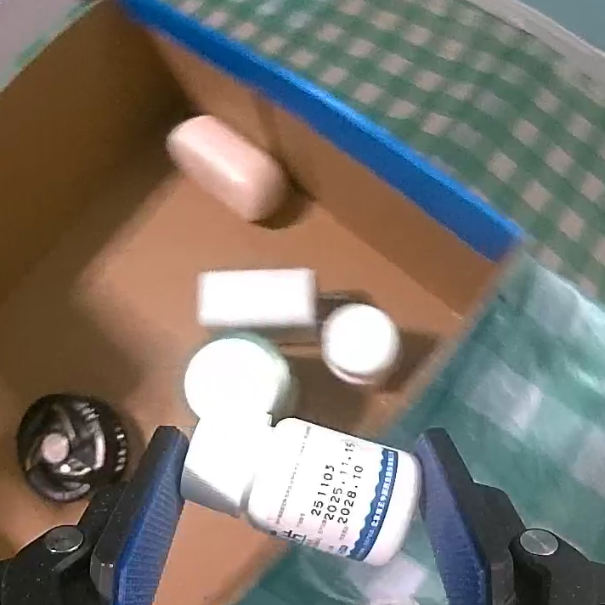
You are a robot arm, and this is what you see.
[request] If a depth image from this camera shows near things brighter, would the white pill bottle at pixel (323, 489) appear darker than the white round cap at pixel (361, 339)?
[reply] No
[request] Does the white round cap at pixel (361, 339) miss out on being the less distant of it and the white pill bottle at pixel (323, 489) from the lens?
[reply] Yes
